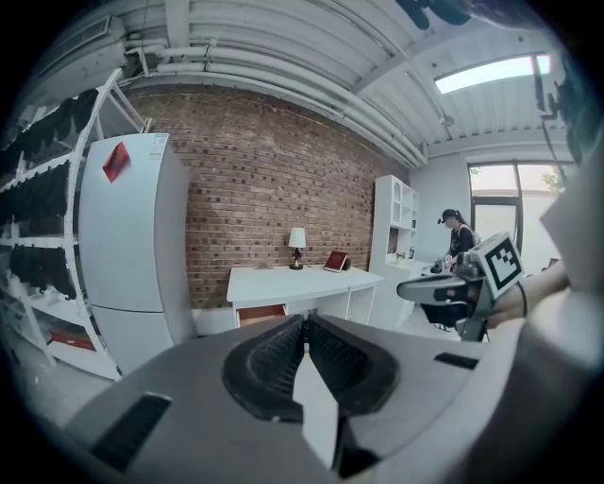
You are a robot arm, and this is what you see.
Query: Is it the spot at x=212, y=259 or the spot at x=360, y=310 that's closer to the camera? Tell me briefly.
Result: the spot at x=212, y=259
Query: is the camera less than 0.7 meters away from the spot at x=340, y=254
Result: no
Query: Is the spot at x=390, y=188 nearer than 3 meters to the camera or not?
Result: yes
